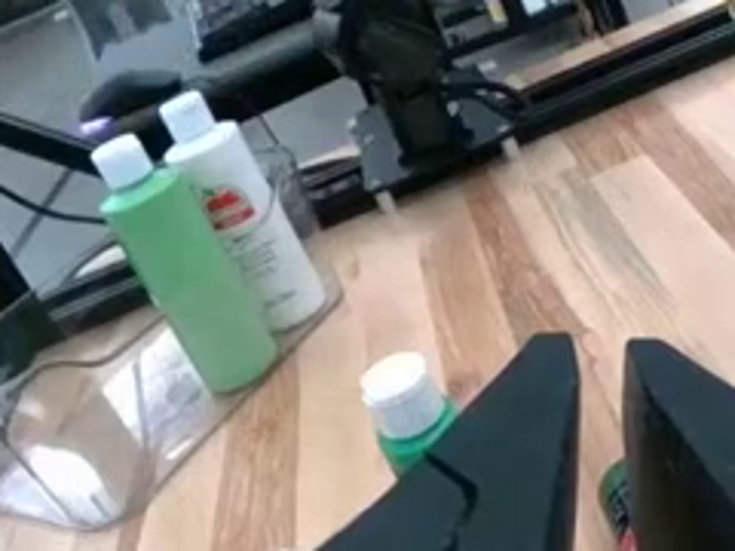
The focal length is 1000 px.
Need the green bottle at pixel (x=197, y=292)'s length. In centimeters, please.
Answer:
That's around 16.8 cm.
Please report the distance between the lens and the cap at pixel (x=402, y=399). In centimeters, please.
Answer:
Somewhere near 37.6 cm.
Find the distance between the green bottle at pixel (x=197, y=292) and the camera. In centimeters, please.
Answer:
Close to 59.1 cm.
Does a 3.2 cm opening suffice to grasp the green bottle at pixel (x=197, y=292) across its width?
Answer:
Nope.
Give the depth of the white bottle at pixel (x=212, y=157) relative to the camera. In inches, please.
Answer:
It's 23.6 in away.
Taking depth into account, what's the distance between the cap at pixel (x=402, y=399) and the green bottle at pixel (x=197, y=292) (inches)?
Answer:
It comes to 10.3 in.
